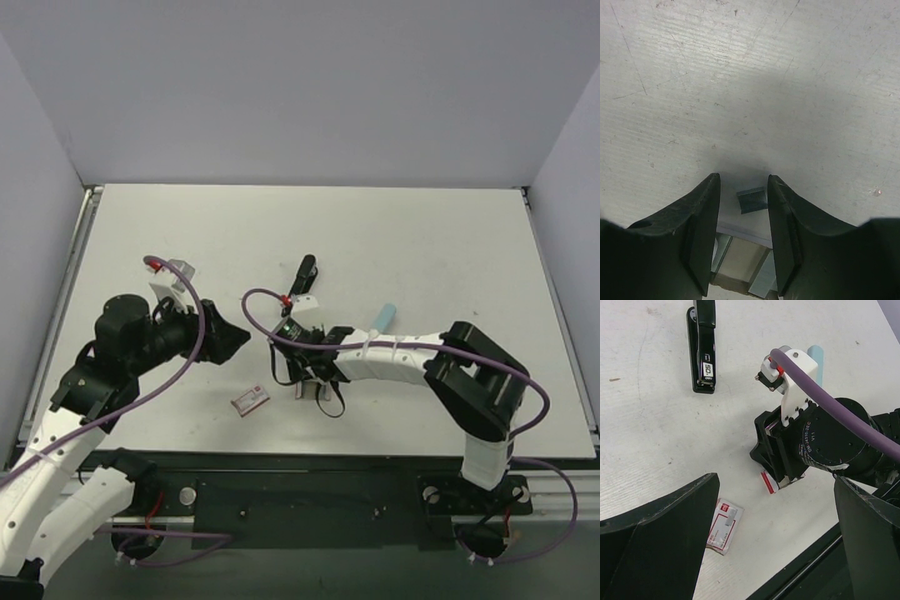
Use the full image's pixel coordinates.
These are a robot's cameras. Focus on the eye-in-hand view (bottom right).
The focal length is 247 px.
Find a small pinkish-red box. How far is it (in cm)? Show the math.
Position in the image: (726, 527)
Edges: (713, 550), (731, 503)
Size in pixels = √((731 - 713)² + (550 - 503)²) = 50 px
True size ≈ 6.4 cm
Distance from the camera = focal length × true size / size in pixels = 247 × 6.4 / 50 = 31.6 cm
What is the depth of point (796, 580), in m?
0.379
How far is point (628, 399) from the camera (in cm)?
32.5
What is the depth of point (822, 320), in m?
0.559
